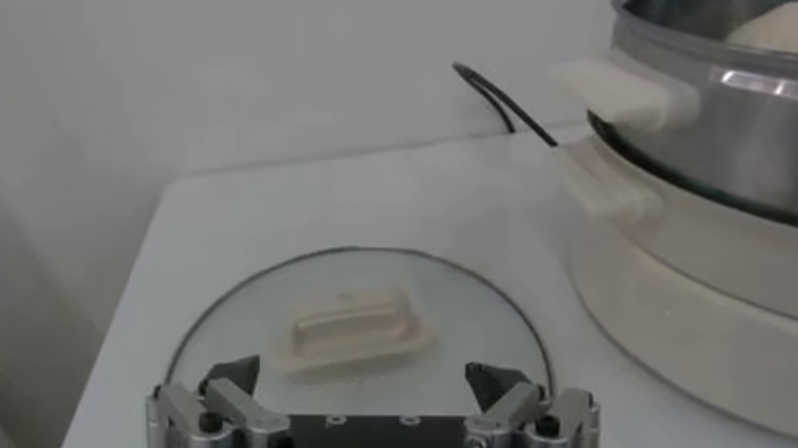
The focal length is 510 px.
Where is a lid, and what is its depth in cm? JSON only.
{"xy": [433, 304], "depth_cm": 42.2}
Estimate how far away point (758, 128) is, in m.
0.238
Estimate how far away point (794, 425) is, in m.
0.292
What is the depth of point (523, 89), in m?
0.629
